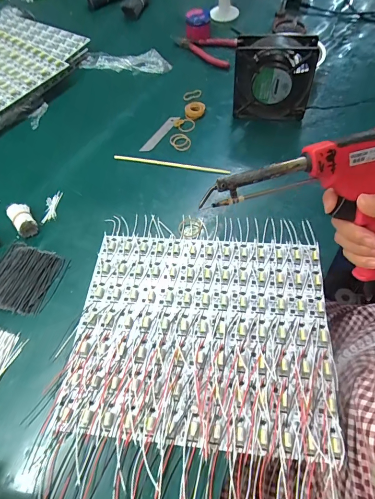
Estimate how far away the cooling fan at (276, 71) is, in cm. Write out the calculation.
Edge pixels: (277, 33), (277, 120)
Physical size across the line of sight ~ 14.3 cm
Apparent size = 120 - 33 = 87 px
Focal length ~ 340 px
Distance from the camera = focal length * physical size / apparent size = 340 * 14.3 / 87 = 55.9 cm
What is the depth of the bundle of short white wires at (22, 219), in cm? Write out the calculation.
Edge pixels: (14, 203), (30, 237)
Physical size across the line of sight ~ 5.5 cm
Apparent size = sqrt((30 - 14)**2 + (237 - 203)**2) = 38 px
Distance from the camera = focal length * physical size / apparent size = 340 * 5.5 / 38 = 49.2 cm
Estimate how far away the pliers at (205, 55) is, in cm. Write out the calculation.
Edge pixels: (173, 40), (237, 43)
Physical size across the line of sight ~ 14.2 cm
Apparent size = sqrt((237 - 173)**2 + (43 - 40)**2) = 64 px
Distance from the camera = focal length * physical size / apparent size = 340 * 14.2 / 64 = 75.4 cm
